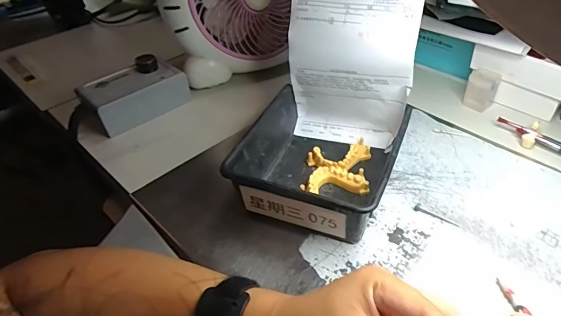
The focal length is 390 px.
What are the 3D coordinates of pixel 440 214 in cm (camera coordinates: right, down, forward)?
(17.5, 6.1, 41.3)

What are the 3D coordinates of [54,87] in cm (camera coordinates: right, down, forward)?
(-38.4, -12.1, 72.4)

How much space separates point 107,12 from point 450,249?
874mm

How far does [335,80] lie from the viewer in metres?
0.476

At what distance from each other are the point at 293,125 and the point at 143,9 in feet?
1.798

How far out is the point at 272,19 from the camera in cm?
61.8

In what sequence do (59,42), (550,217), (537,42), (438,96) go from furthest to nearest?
(59,42) → (438,96) → (550,217) → (537,42)

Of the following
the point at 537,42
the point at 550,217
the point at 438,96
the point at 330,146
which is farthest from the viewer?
the point at 438,96

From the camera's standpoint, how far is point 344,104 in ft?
1.629

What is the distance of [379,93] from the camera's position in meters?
0.463

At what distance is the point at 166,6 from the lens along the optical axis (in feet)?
1.842

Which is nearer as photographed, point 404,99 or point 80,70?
point 404,99

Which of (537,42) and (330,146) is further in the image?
(330,146)

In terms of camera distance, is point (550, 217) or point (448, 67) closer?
point (550, 217)

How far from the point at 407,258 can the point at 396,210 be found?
62 mm

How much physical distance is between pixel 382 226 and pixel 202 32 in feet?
1.256

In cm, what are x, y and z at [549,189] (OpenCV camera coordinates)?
(30.9, 3.6, 42.2)

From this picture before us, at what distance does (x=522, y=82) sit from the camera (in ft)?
1.698

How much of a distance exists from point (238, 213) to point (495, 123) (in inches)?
14.70

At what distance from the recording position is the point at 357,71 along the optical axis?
45.5 centimetres

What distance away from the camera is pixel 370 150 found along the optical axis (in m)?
0.482

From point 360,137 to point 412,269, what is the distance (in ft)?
0.627

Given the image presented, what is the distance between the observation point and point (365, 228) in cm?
40.6
